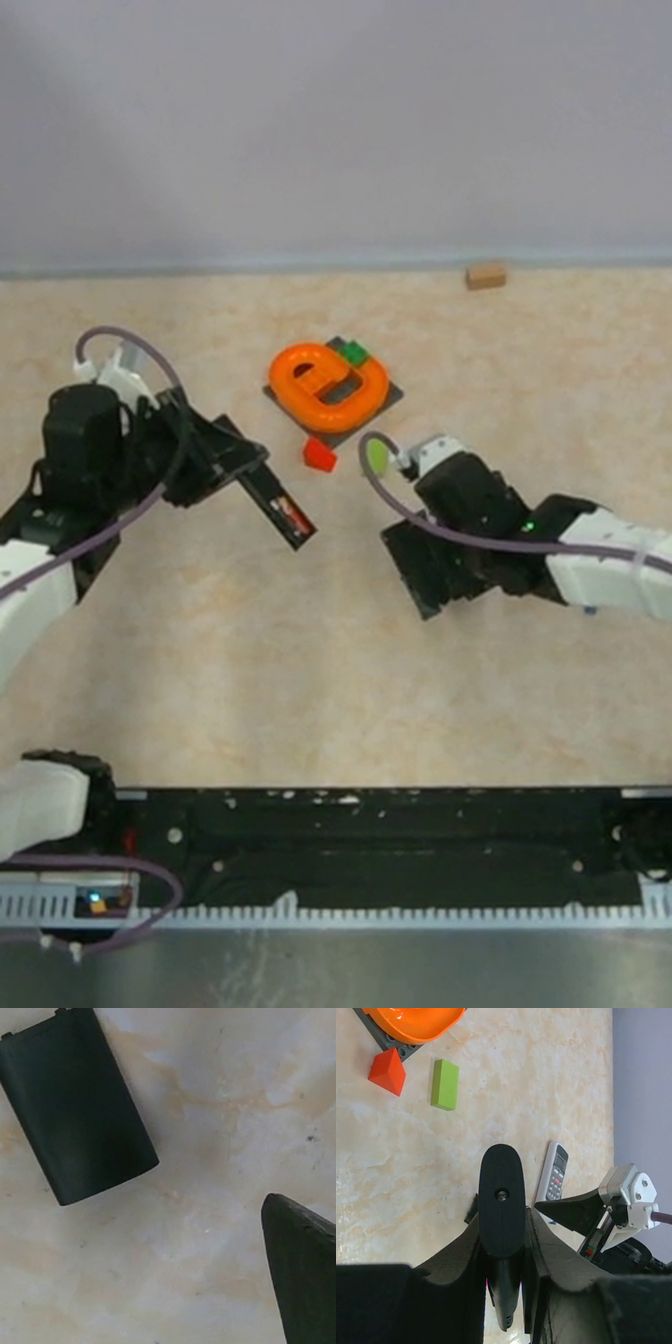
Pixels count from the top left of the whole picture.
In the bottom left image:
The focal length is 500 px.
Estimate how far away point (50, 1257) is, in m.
0.195
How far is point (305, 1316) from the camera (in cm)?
11.2
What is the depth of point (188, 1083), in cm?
17.9
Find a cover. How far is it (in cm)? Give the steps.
Pixel: (71, 1118)
Opposite edges: (36, 1024), (112, 1187)
Apparent size = √((112 - 36)² + (1187 - 1024)²) = 180 px
Physical size ≈ 6.1 cm
Distance from the camera = focal length × physical size / apparent size = 500 × 6.1 / 180 = 16.9 cm
